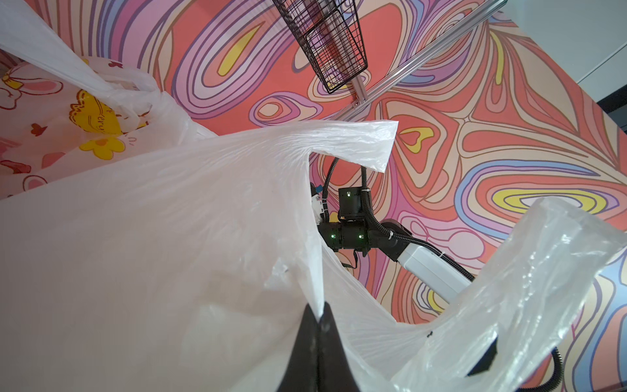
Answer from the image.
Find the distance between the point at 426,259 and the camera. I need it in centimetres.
42.9 centimetres

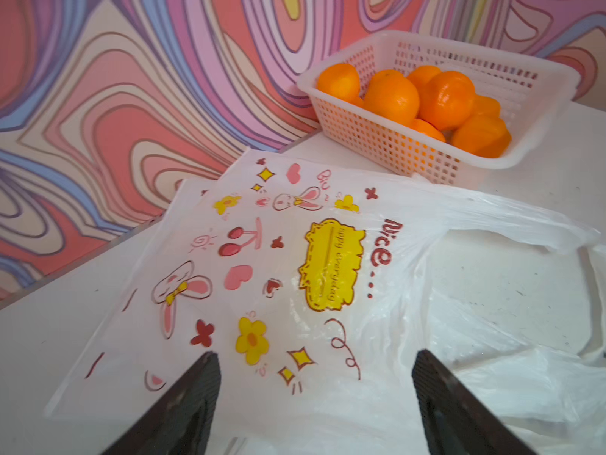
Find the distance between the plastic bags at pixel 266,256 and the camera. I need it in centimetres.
29.1 centimetres

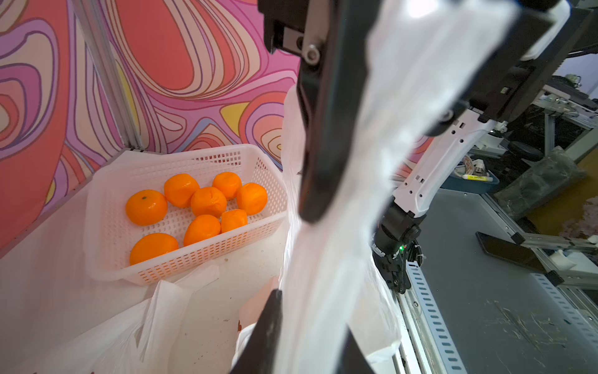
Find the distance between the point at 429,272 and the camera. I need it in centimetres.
50.2 centimetres

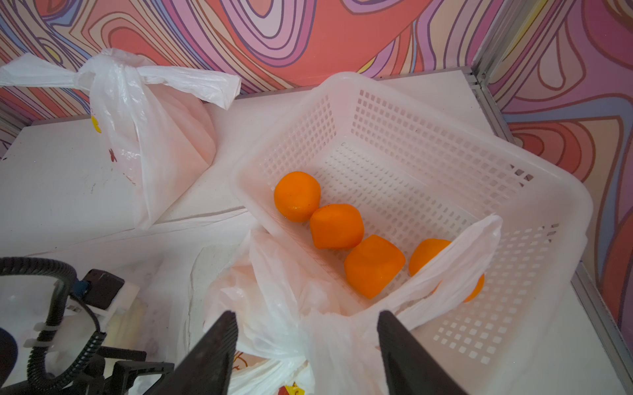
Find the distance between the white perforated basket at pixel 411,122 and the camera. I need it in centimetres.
33.4 centimetres

